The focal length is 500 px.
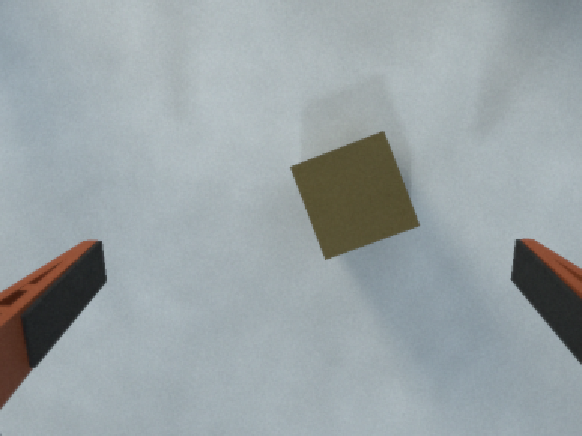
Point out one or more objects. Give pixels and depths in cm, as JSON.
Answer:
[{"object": "cube", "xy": [355, 196], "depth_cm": 15.7}]

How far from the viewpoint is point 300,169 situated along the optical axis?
0.159 metres

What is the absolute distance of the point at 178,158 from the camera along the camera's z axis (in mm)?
196

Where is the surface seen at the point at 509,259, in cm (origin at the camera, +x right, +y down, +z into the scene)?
(8.1, 1.5, 18.5)

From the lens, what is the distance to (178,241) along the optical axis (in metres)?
0.201

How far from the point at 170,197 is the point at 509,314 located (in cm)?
13.7

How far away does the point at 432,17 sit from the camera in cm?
17.7

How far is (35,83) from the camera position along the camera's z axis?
0.200 metres

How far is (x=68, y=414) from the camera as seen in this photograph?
8.50 inches

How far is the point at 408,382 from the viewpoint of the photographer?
0.196 meters

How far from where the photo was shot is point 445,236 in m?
0.187

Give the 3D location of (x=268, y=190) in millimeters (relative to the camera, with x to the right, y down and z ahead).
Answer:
(-9, -11, 193)
